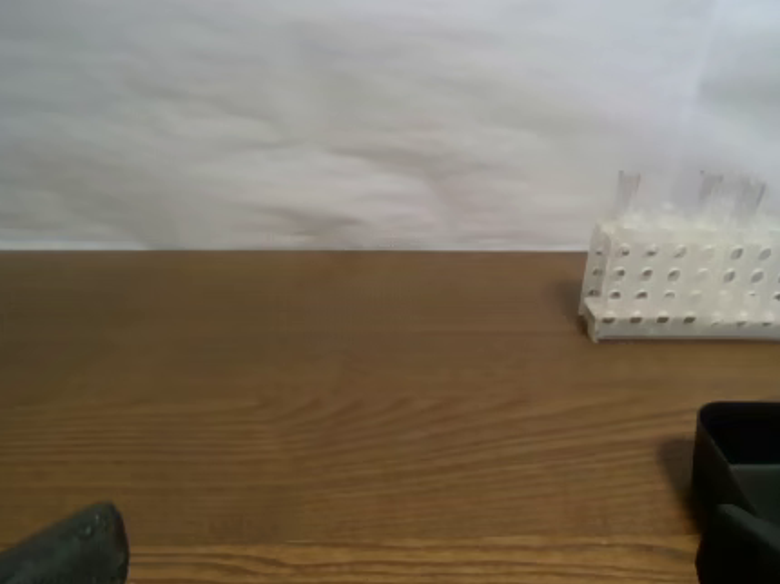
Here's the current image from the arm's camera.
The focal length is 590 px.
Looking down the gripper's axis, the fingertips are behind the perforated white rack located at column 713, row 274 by 14.7 in.
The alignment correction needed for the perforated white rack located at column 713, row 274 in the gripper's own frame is 8.5 in to the right and 3.8 in down.
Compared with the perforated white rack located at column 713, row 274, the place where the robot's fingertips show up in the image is lower.
